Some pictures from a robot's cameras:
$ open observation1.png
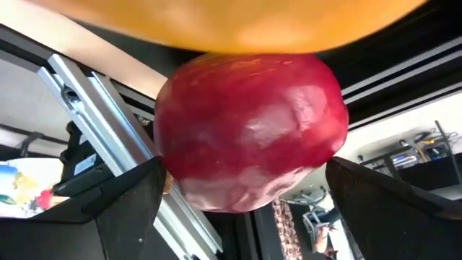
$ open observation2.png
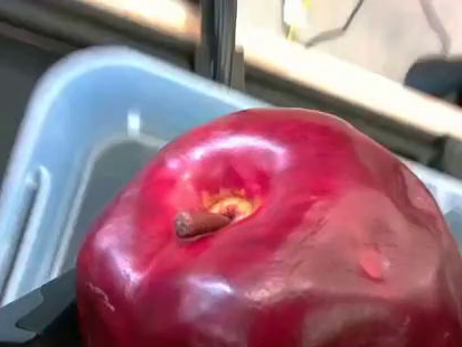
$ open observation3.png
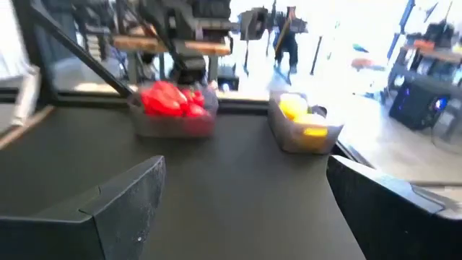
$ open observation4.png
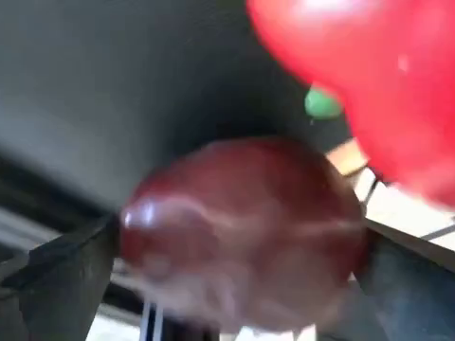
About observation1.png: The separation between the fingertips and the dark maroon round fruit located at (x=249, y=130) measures 3.6 centimetres.
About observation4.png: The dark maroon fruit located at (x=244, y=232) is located 3.0 centimetres from the end effector's fingertips.
